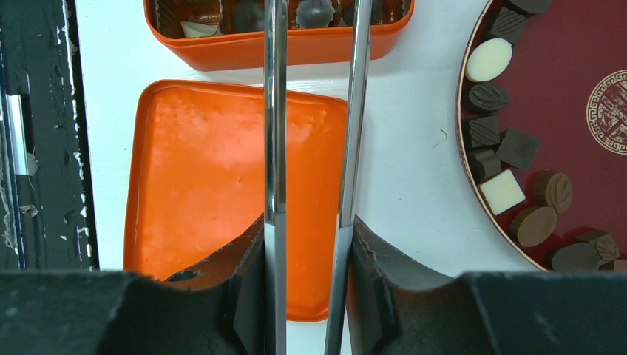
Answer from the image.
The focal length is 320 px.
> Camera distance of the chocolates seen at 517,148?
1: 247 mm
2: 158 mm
1
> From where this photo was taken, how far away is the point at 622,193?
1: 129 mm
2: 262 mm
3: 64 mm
2
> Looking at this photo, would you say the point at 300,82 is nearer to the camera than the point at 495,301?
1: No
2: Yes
1
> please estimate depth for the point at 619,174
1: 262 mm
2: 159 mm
1
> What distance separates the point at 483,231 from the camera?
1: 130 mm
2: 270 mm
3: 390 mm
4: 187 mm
2
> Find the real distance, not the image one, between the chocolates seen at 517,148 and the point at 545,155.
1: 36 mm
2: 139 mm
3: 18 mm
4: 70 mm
1
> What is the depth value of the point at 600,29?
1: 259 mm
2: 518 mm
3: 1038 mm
1
